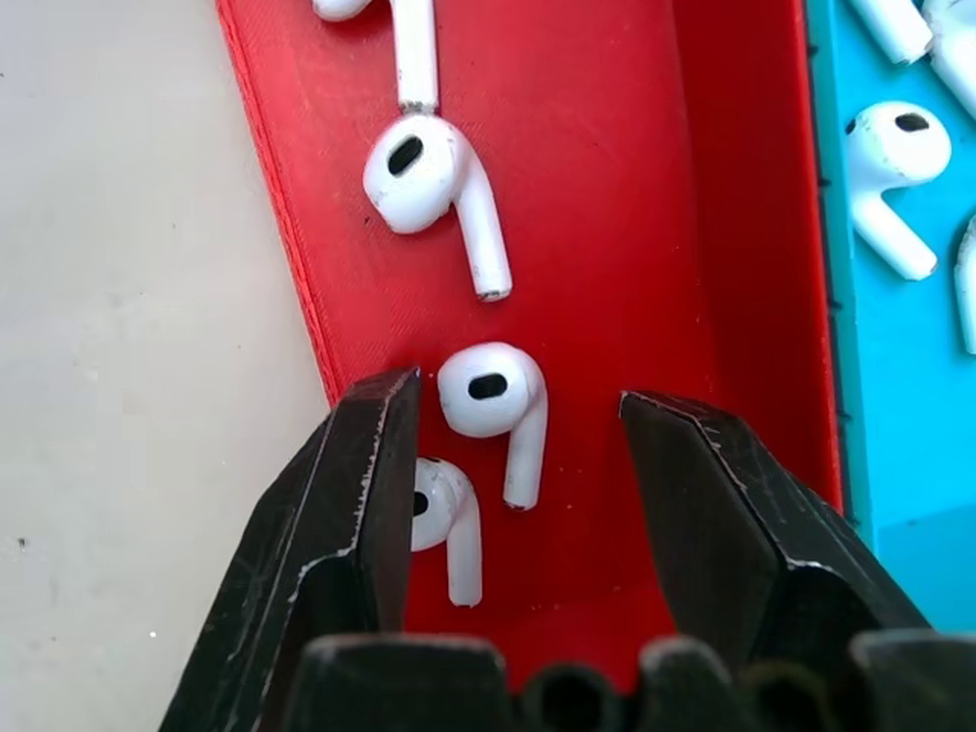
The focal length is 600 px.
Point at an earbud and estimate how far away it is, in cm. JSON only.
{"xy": [490, 385], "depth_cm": 10.3}
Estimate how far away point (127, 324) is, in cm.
10.9
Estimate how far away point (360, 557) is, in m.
0.061
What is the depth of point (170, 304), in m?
0.109
